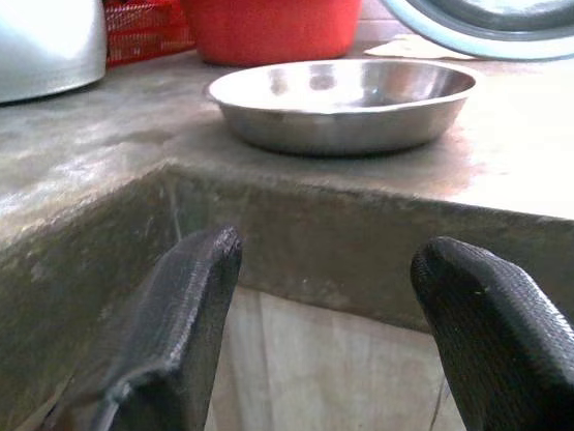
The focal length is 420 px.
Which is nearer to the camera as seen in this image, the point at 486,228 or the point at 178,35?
the point at 486,228

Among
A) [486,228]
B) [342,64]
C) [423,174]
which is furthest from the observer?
[342,64]

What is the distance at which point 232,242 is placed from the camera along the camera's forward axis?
95mm

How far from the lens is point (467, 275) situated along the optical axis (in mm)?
77

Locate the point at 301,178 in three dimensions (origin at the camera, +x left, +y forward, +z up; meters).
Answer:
(-0.007, 0.210, 0.019)

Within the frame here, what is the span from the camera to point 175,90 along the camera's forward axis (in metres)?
0.42

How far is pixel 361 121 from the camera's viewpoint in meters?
0.20

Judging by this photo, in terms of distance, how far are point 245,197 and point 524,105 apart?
233mm

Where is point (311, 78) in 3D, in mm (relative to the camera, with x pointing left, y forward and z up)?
(-19, 323, 106)

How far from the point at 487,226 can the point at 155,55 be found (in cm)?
61.5

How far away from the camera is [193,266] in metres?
0.07

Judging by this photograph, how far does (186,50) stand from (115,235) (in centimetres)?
57.2

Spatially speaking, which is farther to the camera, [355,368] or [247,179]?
[355,368]

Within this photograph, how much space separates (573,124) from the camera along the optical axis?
0.27 meters

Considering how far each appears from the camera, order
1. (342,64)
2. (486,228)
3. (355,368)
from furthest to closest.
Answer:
(342,64), (355,368), (486,228)

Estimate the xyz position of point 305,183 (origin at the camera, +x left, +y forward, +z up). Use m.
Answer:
(-0.009, 0.206, 0.016)

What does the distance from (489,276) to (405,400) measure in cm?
23.8

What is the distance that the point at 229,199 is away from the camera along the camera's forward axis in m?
0.23

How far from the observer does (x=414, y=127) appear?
212 millimetres

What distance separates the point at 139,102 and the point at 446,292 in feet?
1.19

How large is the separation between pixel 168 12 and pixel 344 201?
1.899 ft

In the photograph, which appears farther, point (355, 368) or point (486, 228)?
point (355, 368)

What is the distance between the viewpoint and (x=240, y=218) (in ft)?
0.76
